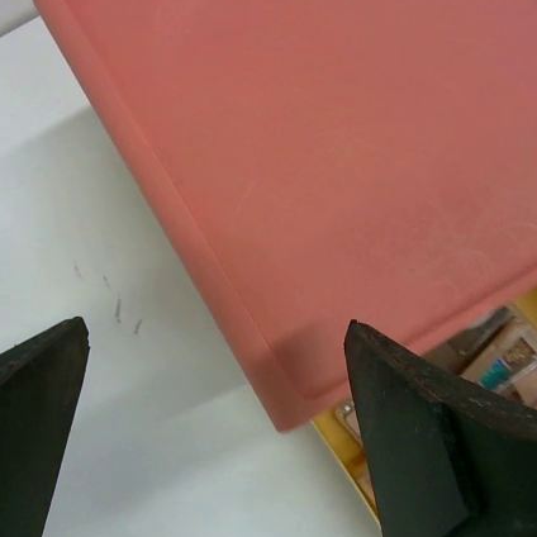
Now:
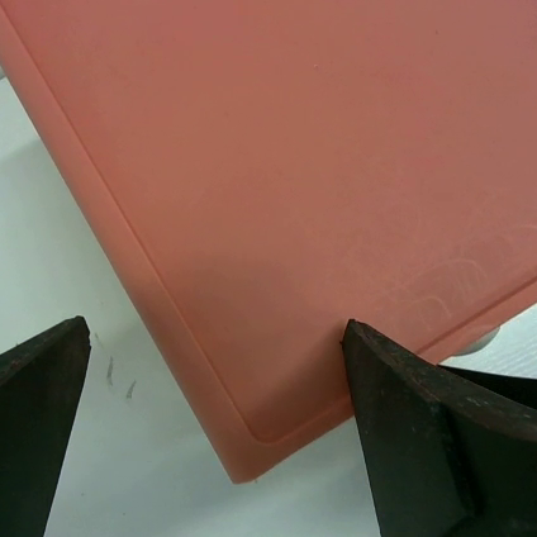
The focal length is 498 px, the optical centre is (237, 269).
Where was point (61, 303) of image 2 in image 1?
[71, 248]
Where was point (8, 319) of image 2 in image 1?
[20, 263]
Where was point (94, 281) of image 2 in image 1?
[102, 228]
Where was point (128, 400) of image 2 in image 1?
[135, 336]
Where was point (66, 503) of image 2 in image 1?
[79, 428]
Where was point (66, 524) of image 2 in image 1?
[79, 447]
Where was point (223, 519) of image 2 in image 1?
[222, 440]
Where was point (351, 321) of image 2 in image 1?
on the gripper
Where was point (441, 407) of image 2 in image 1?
on the gripper
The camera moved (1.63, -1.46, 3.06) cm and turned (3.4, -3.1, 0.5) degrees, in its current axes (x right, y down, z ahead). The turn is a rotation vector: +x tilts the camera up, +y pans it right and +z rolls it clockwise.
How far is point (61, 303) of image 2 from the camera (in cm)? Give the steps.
Same point in image 1: (71, 248)
Lens distortion: small
Without the rotation = (71, 248) rotated by (-3.4, 3.1, -0.5) degrees = (100, 279)
Disparity in x = 100 - 61 = 39 px
Pixels from centre = 100 - 237 = -137 px
Depth = (focal length * move right - pixels from centre * move ahead) / disparity = (498 * 1.63 - (-137) * 3.06) / 39 = (811.74 - (-419.22)) / 39 = 1230.96 / 39 = 31.6 cm
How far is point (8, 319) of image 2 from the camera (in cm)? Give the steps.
Same point in image 1: (20, 263)
Lens distortion: small
Without the rotation = (20, 263) rotated by (-3.4, 3.1, -0.5) degrees = (51, 294)
Disparity in x = 51 - 8 = 43 px
Pixels from centre = 51 - 237 = -186 px
Depth = (focal length * move right - pixels from centre * move ahead) / disparity = (498 * 1.63 - (-186) * 3.06) / 43 = (811.74 - (-569.16)) / 43 = 1380.9 / 43 = 32.1 cm
